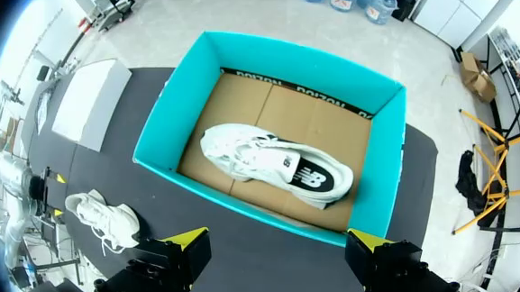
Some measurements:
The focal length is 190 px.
Tracing a straight line with your finger from the shoebox toward the shoe, do you move right or left?
Left
With x increasing rightward, is the step dx from the shoebox to the image centre positive?
No
